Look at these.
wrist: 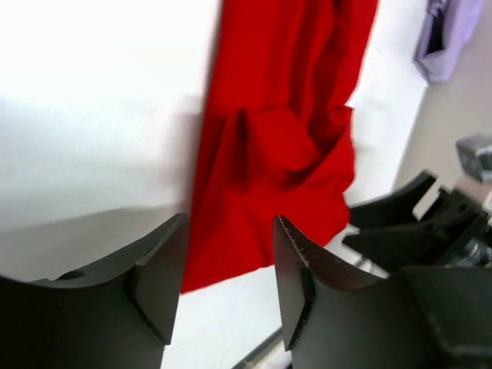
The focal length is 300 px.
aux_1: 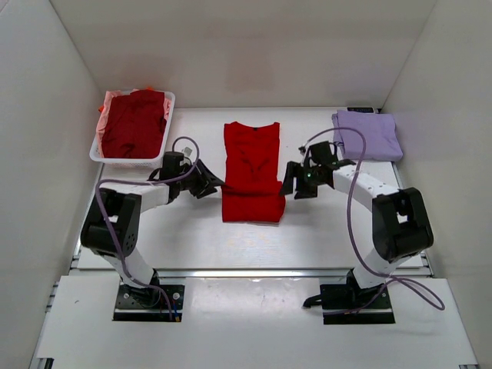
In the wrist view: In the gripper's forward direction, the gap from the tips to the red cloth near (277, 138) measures 7.3 centimeters.
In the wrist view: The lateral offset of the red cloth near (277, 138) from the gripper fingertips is 3.0 centimeters to the right.
